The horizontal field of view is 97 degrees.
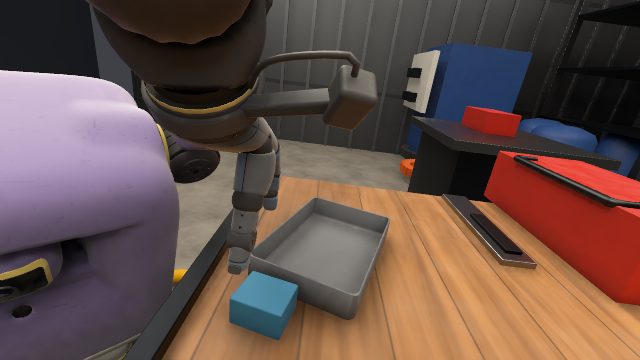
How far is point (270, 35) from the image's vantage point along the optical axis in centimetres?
418.2

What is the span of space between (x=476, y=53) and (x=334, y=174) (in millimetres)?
2107

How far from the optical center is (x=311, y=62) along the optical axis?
4287mm

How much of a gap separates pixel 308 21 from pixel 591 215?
434.5cm

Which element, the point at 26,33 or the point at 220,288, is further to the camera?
the point at 26,33

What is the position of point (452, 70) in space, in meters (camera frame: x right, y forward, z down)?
(1.531, 3.309, -1.265)

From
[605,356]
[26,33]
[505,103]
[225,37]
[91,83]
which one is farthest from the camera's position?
[26,33]

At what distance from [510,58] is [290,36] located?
284.1 cm

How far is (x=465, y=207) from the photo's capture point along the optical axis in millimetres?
670

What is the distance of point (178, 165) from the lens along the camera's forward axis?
0.50 metres

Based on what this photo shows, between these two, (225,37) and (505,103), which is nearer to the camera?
(225,37)

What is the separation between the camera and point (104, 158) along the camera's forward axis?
0.38 meters

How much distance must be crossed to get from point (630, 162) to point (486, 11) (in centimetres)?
252.2

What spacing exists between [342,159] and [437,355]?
3784mm

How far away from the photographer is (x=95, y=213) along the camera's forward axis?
350 millimetres

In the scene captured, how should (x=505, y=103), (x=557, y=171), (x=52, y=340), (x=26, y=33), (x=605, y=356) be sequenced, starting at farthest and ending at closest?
(x=26, y=33)
(x=505, y=103)
(x=557, y=171)
(x=52, y=340)
(x=605, y=356)

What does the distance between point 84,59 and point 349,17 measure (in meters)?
4.78

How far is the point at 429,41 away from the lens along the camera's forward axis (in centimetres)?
412.4

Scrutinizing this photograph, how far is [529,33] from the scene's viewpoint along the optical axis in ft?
13.24

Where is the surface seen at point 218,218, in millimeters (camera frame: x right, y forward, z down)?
(-766, 2163, 291)

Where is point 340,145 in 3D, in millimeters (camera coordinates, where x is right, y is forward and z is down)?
(337, 4715, -568)

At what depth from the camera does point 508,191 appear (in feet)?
2.29

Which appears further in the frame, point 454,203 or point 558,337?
point 454,203
